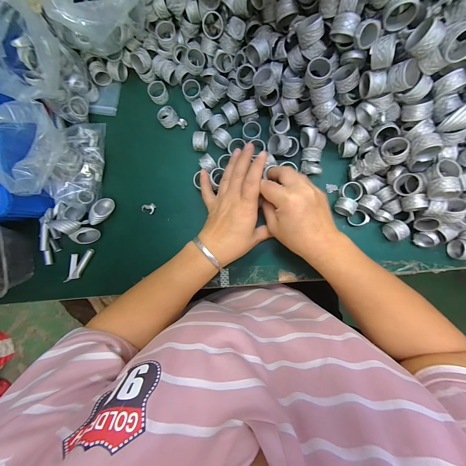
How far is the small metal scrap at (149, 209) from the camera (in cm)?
34.4
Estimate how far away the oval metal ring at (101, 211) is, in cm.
33.9
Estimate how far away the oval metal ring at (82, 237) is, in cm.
34.0
